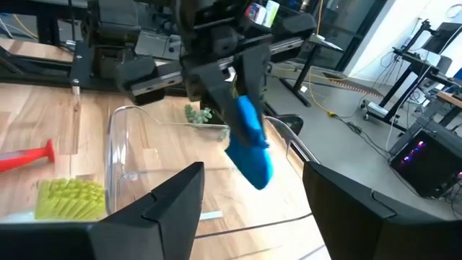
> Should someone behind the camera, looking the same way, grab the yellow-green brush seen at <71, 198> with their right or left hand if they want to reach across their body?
right
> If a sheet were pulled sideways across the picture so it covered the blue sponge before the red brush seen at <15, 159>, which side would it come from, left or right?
right
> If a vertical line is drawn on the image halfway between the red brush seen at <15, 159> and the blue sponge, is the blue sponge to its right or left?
right
